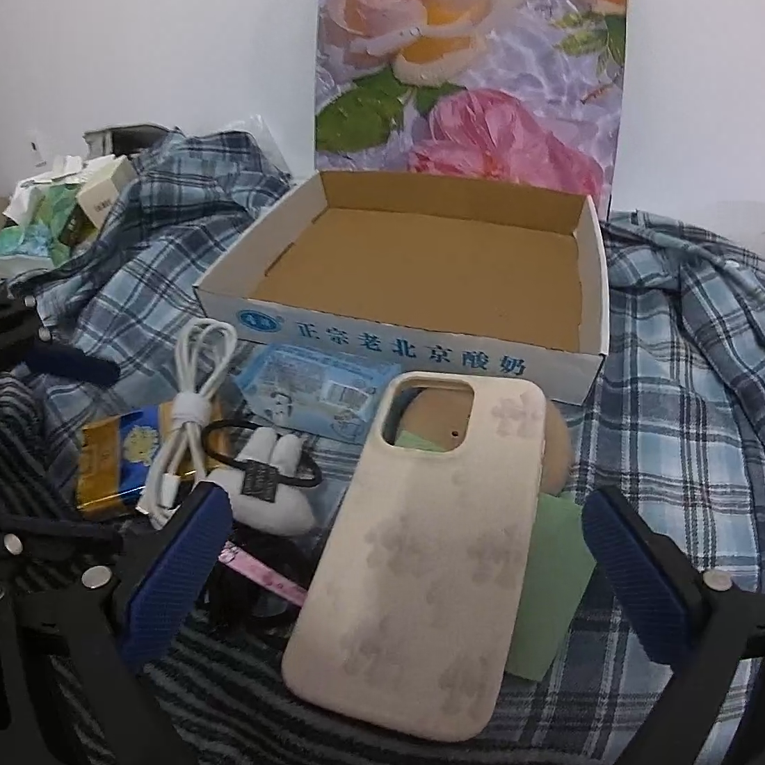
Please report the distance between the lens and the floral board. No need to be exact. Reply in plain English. Maybe 29 cm.
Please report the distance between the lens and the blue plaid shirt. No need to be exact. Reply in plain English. Maybe 19 cm.
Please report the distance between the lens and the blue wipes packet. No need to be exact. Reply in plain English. Maybe 20 cm.
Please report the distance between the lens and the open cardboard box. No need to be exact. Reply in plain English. Maybe 21 cm.
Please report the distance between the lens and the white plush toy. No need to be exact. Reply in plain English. Maybe 15 cm.
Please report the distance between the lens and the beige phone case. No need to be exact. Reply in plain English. Maybe 13 cm.
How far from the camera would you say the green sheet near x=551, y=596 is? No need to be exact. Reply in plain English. Roughly 13 cm from the viewpoint.
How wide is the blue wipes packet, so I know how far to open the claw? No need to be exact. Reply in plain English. Just about 4 cm.
